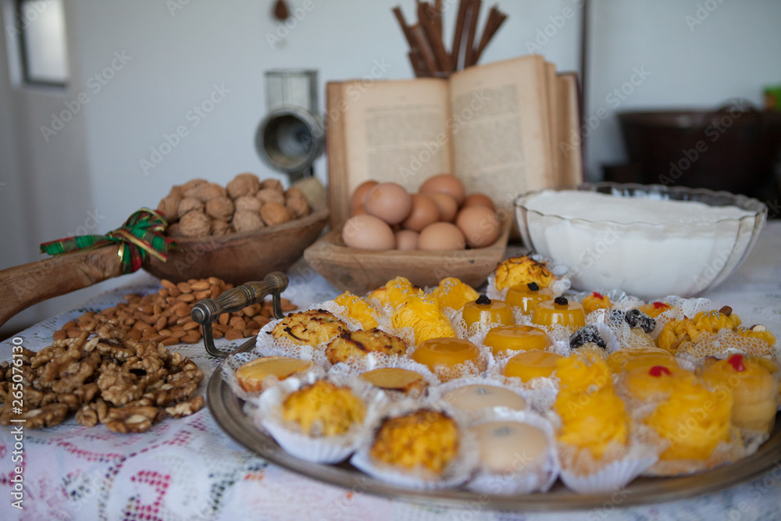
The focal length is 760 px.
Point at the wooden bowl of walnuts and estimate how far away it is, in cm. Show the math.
Position in the image: (236, 230)
Edge pixels: (145, 264), (328, 215)
Apparent span = sqrt((328 - 145)^2 + (264 - 215)^2) = 189 px
Real span ≈ 17.1 cm
Depth = focal length * real span / apparent span = 760 * 17.1 / 189 = 68.8 cm
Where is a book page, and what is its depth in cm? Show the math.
Position in the image: (501, 129)
Edge pixels: (498, 62), (504, 205)
Apparent span = sqrt((504 - 498)^2 + (205 - 62)^2) = 143 px
Real span ≈ 15.4 cm
Depth = focal length * real span / apparent span = 760 * 15.4 / 143 = 81.8 cm
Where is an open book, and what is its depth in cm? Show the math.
Position in the image: (458, 130)
Edge pixels: (326, 140), (577, 121)
Apparent span = sqrt((577 - 326)^2 + (140 - 121)^2) = 252 px
Real span ≈ 27.7 cm
Depth = focal length * real span / apparent span = 760 * 27.7 / 252 = 83.5 cm
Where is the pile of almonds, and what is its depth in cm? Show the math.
Position in the image: (174, 314)
Edge pixels: (55, 333), (294, 307)
Apparent span = sqrt((294 - 55)^2 + (333 - 307)^2) = 240 px
Real span ≈ 19.1 cm
Depth = focal length * real span / apparent span = 760 * 19.1 / 240 = 60.5 cm
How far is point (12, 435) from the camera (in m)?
0.455
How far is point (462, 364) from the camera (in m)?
0.475
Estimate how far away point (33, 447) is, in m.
0.450
